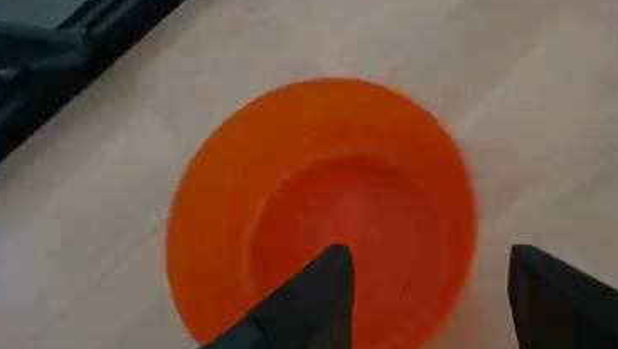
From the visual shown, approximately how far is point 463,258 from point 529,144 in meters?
0.064

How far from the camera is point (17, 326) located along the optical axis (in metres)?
0.273

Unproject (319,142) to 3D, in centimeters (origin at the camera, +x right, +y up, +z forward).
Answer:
(0.5, 1.4, 23.9)

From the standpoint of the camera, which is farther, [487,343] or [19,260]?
[19,260]

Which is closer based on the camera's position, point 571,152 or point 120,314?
point 571,152

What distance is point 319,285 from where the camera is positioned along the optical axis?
0.087 metres

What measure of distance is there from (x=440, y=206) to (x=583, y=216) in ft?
0.192

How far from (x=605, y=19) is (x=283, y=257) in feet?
0.601

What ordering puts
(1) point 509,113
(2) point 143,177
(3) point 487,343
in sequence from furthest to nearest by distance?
(2) point 143,177
(1) point 509,113
(3) point 487,343

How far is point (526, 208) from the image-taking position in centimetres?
21.8

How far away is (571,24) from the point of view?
0.241 meters

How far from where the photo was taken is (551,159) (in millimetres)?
221

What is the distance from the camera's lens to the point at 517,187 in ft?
0.727

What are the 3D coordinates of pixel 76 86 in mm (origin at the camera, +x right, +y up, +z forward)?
(-122, 47, 311)

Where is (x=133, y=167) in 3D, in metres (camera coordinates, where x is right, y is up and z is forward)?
(-0.085, 0.003, 0.286)

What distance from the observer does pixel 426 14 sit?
0.267 meters

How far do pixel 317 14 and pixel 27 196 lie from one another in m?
0.175

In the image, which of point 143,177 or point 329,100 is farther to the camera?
point 143,177

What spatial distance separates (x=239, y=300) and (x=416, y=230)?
0.259 ft

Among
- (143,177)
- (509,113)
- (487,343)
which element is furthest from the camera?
(143,177)

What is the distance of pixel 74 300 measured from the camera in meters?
0.269

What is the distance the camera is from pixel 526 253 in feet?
0.320

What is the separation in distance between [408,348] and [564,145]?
0.108 m
